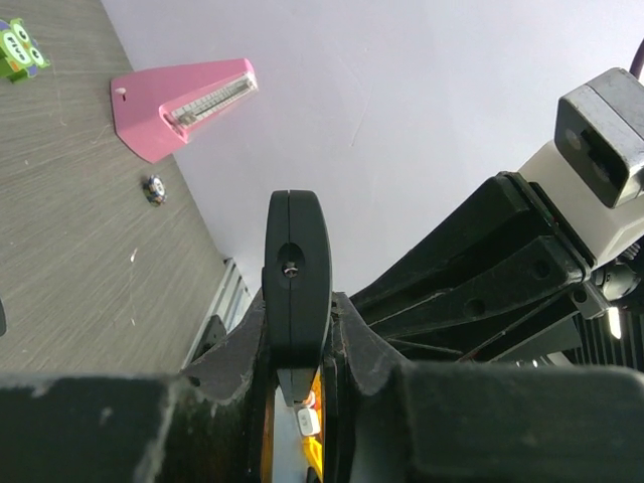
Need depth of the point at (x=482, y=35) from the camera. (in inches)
29.9 inches
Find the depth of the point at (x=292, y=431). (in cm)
89.3 centimeters
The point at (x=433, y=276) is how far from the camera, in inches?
8.4 inches
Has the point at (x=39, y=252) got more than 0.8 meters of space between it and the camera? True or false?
False
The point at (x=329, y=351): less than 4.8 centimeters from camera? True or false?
False
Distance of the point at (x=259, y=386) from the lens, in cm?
7.4 centimeters
